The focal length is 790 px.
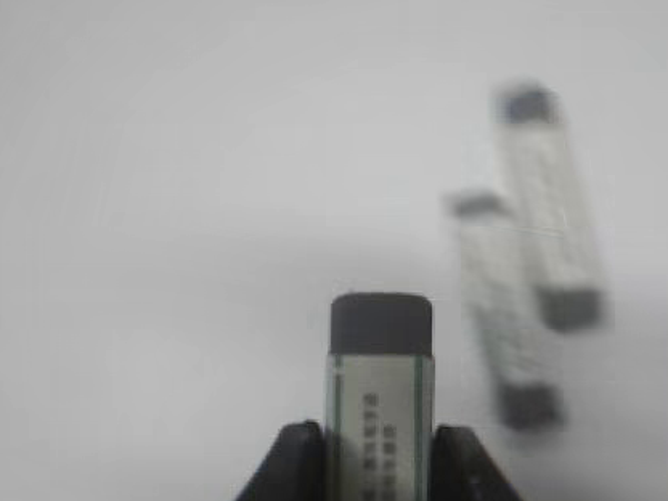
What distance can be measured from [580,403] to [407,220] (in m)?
0.067

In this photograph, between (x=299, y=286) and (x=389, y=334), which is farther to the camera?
(x=299, y=286)

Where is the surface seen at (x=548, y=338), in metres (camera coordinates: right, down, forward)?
(0.056, 0.023, 0.205)

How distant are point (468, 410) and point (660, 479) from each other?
0.049m

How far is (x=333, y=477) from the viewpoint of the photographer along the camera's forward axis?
10.5cm

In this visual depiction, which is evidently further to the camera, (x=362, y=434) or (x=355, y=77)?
(x=355, y=77)

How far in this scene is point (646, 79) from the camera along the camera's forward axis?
220 mm

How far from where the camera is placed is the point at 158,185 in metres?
0.237

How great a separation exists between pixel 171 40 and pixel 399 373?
0.174 meters

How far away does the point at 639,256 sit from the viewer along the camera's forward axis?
0.678 feet

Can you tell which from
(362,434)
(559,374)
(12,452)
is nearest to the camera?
(362,434)

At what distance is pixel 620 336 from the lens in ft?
0.662

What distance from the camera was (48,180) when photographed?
0.244 metres

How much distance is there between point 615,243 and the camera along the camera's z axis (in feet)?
0.685

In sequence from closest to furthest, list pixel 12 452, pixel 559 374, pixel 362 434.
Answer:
pixel 362 434
pixel 559 374
pixel 12 452

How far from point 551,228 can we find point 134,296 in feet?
0.391

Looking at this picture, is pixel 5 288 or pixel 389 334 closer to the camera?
pixel 389 334

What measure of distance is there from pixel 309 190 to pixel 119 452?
9.0 cm

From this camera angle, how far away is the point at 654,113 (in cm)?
21.7

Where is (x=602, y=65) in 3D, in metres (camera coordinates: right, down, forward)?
(0.076, -0.052, 0.223)

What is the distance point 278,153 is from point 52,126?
0.073m

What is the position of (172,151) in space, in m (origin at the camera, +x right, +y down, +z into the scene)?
(-0.048, -0.029, 0.238)

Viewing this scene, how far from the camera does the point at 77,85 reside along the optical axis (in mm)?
250
